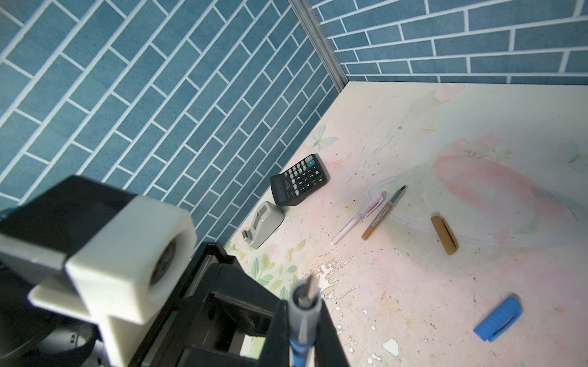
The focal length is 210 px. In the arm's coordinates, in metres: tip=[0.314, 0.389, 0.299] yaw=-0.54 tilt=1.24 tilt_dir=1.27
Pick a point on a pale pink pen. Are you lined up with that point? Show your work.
Pale pink pen: pixel (376, 200)
Where the gripper would land, going straight down: (420, 352)
Offset right in the image ≈ 0.005 m, after correcting for the viewing angle (in raw pixels, the point is left of the landing spot)
Offset up in the image ≈ 0.226 m
Image right, in the arm's axes = (cos(yaw), sin(yaw)) = (cos(-0.54), sin(-0.54)) = (0.858, -0.514)
Image up, in the arm's axes = (-sin(yaw), cos(yaw)) = (0.514, 0.858)
Move = offset right × image right + offset up × image up = 0.005 × (0.858, -0.514) + 0.226 × (0.514, 0.858) = (0.120, 0.191) m
Goal = tip + move = (0.314, 0.389) + (0.120, 0.191) = (0.434, 0.580) m
Distance to move = √(0.120² + 0.191²) = 0.226 m
Lined up (within 0.02 m)? 0.226 ≥ 0.02, so no
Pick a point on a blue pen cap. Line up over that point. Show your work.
Blue pen cap: pixel (507, 312)
Where the gripper would land, going straight down: (420, 352)
Offset right in the image ≈ 0.108 m
Offset up in the image ≈ 0.030 m
Image right, in the arm's axes = (cos(yaw), sin(yaw)) = (cos(-0.54), sin(-0.54)) = (0.858, -0.514)
Image up, in the arm's axes = (-sin(yaw), cos(yaw)) = (0.514, 0.858)
Move = offset right × image right + offset up × image up = 0.108 × (0.858, -0.514) + 0.030 × (0.514, 0.858) = (0.108, -0.030) m
Goal = tip + move = (0.314, 0.389) + (0.108, -0.030) = (0.422, 0.359) m
Distance to move = √(0.108² + (-0.030)²) = 0.112 m
Lined up before the move (within 0.02 m)? 0.112 ≥ 0.02, so no
